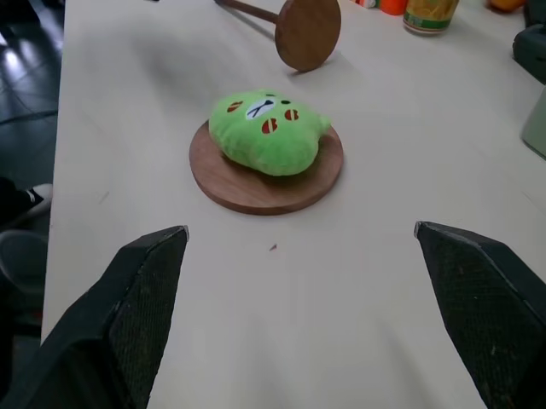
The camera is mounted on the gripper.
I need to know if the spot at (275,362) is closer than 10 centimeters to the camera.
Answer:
nope
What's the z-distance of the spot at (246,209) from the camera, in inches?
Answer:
10.5 inches
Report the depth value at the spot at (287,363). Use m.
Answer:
0.198 meters
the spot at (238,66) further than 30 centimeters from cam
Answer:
yep
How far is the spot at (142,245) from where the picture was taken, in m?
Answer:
0.080 meters
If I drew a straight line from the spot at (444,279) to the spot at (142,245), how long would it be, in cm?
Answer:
7.7 centimeters
